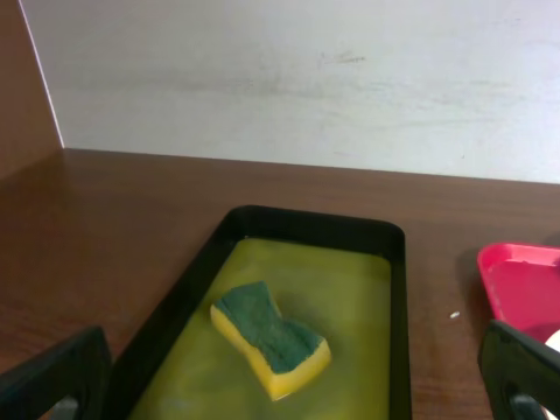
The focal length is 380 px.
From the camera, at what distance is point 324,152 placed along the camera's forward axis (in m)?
0.61

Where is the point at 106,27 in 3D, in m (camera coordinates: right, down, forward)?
(-0.265, -0.280, 0.591)

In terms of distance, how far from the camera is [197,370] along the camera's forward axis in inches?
11.16

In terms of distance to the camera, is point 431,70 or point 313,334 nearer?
point 313,334

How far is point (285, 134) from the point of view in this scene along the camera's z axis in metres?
0.61

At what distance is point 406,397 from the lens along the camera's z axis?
0.760 ft

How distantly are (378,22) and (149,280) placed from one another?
434 mm

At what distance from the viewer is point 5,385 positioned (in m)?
0.06

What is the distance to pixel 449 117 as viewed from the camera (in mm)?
544

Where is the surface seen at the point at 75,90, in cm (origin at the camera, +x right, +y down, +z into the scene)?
(-34.5, -20.2, 65.4)

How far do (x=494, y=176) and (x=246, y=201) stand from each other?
0.39m

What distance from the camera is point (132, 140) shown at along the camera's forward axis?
26.73 inches

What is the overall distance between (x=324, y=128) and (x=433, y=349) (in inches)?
15.04

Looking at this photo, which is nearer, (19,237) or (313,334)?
(313,334)

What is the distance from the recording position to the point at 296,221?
42.1 cm

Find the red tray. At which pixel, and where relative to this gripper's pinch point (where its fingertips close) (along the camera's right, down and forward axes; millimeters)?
(530, 286), offset (243, 41, 263)

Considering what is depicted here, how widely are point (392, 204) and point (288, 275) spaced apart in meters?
0.21

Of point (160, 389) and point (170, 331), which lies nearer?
point (160, 389)
